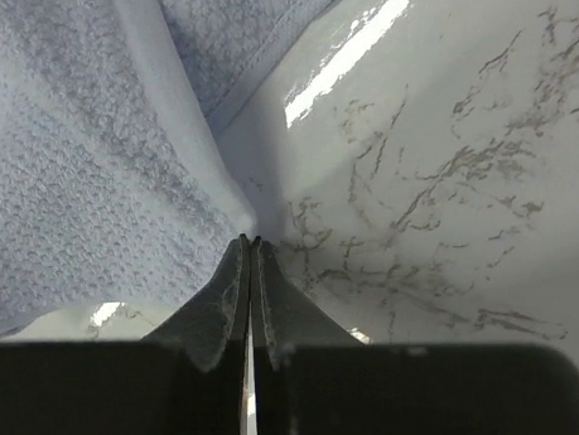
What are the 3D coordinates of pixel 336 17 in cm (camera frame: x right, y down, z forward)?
(1.2, -5.3, 12.7)

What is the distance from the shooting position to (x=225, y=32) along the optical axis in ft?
0.45

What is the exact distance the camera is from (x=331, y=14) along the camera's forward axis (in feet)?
0.42

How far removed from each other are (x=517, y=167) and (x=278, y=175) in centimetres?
6.3

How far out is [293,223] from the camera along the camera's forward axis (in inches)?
5.78

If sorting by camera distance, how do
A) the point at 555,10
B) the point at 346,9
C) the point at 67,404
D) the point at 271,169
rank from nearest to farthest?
the point at 67,404
the point at 555,10
the point at 346,9
the point at 271,169

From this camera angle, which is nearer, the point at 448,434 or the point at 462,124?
the point at 448,434

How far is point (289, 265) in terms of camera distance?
0.15 meters

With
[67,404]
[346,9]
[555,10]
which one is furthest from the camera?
[346,9]

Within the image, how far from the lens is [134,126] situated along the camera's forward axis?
147 mm

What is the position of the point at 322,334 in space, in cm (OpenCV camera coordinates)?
(0.5, 1.9, 8.3)

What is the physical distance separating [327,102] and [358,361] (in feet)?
0.35

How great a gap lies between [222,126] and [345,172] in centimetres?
4.1

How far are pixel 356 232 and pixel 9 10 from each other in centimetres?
12.7

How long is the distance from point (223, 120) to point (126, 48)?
0.04 metres

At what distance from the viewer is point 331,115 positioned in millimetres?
134

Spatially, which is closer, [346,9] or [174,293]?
[346,9]

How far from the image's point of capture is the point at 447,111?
120mm

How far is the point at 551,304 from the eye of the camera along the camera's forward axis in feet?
0.39

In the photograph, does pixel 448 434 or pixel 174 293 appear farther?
pixel 174 293

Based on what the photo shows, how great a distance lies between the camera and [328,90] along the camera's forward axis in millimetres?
133

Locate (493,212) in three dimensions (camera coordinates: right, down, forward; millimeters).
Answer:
(48, -1, 120)

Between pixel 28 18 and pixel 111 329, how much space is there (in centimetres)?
12.0
